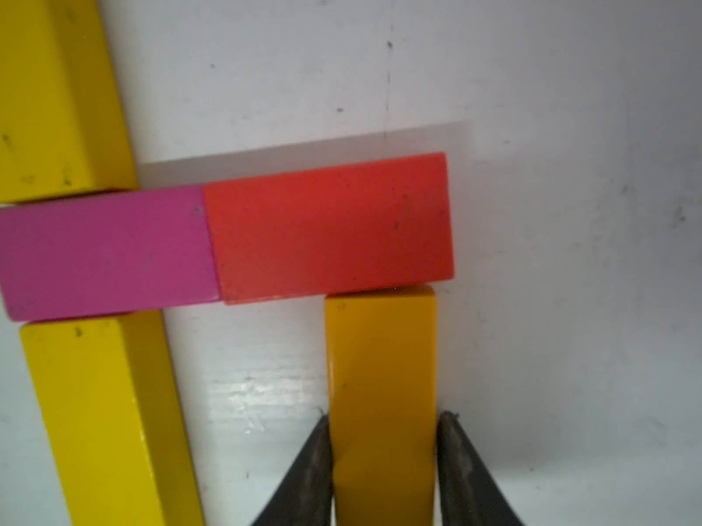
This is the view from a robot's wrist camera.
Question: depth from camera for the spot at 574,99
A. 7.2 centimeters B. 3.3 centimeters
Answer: A

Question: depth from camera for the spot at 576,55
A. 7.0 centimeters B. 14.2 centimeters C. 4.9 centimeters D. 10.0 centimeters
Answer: A

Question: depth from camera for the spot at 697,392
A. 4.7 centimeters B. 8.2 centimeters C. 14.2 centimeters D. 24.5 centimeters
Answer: B

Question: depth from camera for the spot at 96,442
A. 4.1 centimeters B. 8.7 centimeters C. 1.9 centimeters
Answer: B

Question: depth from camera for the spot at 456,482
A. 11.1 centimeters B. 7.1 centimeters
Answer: B

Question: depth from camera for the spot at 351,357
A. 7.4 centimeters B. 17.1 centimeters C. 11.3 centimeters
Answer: A

